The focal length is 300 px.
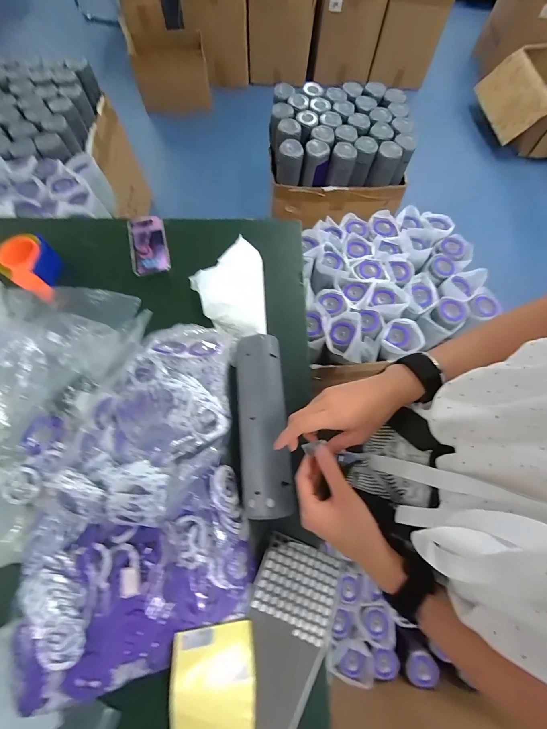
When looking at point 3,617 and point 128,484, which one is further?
point 3,617

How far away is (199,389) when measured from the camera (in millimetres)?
517

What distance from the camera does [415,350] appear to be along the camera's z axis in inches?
30.97

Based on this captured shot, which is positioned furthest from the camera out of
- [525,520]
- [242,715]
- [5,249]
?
[5,249]

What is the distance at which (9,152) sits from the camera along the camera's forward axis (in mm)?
951

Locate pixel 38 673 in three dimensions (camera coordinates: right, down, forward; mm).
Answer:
(-318, 417, 410)

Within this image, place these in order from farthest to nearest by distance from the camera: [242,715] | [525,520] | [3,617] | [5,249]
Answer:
1. [5,249]
2. [3,617]
3. [242,715]
4. [525,520]

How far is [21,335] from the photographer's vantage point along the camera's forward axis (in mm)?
580

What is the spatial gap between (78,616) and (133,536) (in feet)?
0.364

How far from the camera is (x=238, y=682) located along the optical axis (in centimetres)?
40.3

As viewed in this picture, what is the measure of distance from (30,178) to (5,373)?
0.725 meters

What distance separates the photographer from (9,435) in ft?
1.759

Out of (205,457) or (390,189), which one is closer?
(205,457)

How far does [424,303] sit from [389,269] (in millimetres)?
134

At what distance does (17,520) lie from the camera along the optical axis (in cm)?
51.5

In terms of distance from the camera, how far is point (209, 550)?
477 millimetres

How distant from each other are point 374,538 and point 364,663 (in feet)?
2.552

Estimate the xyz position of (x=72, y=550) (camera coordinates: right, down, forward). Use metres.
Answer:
(-0.306, 0.285, 0.463)

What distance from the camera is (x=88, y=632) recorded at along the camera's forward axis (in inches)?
16.71

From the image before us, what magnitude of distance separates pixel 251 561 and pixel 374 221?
3.049 feet

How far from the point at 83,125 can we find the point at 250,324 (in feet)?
3.649

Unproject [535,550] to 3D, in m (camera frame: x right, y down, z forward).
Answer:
(0.147, 0.105, 0.170)

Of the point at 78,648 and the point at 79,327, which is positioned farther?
the point at 79,327
